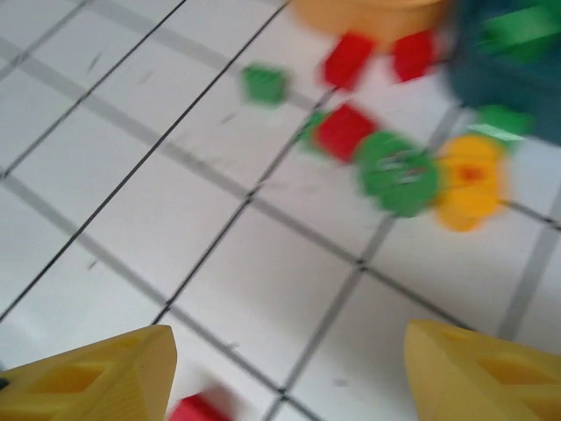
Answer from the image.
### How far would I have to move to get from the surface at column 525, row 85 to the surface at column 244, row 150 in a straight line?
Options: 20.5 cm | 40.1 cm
20.5 cm

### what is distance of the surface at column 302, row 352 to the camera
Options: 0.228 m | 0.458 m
0.228 m

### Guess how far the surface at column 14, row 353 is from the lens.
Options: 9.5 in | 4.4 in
9.5 in

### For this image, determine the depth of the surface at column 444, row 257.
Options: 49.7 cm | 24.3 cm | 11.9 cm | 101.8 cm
24.3 cm

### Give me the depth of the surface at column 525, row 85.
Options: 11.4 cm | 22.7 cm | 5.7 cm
22.7 cm

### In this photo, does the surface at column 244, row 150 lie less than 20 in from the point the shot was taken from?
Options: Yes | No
Yes

